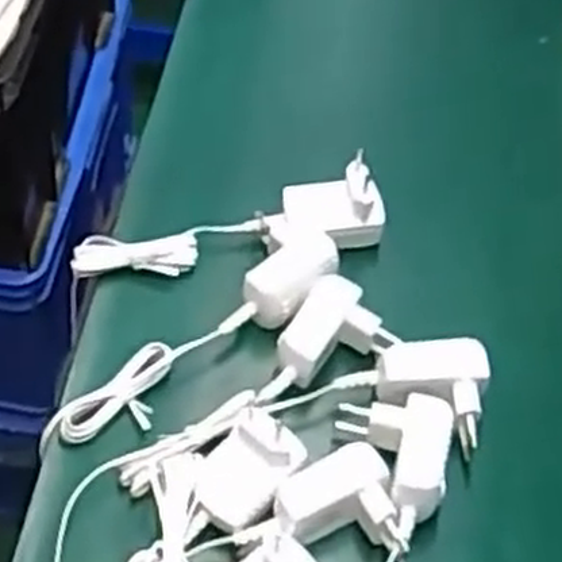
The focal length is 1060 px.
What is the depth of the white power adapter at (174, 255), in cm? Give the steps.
Endpoints: (75, 278), (376, 181)
Real size ≈ 19.0 cm
Size in the image = √((376 - 75)² + (278 - 181)²) = 316 px
Depth = focal length · real size / size in the image = 1060 · 19.0 / 316 = 63.7 cm
